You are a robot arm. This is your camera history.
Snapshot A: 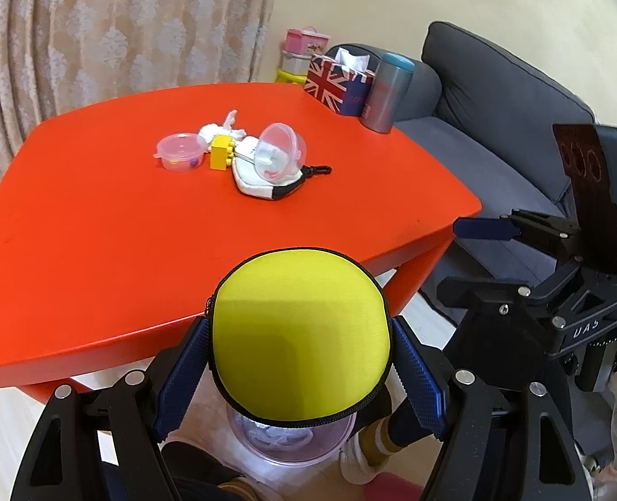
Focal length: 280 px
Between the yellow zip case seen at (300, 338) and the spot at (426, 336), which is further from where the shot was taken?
the spot at (426, 336)
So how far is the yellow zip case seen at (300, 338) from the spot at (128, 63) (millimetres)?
1269 mm
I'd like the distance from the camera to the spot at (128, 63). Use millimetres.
754 mm
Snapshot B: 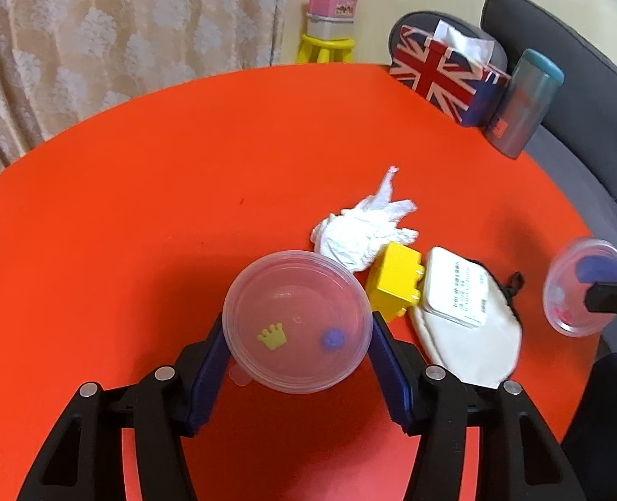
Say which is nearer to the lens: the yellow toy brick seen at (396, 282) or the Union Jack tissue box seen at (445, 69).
the yellow toy brick
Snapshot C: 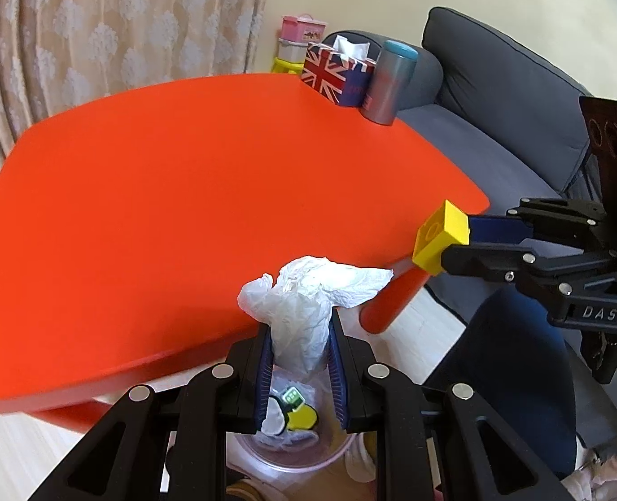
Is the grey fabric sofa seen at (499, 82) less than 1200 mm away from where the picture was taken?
yes
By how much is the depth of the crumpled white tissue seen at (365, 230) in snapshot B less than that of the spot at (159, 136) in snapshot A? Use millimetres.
184 mm
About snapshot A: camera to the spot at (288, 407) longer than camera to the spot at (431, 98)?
no
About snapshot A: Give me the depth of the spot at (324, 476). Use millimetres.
457 mm
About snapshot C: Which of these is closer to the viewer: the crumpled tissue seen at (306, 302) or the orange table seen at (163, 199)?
the crumpled tissue
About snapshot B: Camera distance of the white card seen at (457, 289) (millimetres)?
138 mm
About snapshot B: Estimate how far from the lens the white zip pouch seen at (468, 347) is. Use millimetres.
128 mm
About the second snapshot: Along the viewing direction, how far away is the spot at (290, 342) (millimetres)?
108 mm
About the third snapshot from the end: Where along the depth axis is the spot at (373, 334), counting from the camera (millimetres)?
101 mm
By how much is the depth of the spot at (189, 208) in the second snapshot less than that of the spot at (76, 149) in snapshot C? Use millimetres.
88 mm
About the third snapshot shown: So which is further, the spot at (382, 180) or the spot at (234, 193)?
the spot at (382, 180)
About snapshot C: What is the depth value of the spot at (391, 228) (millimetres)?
278 mm
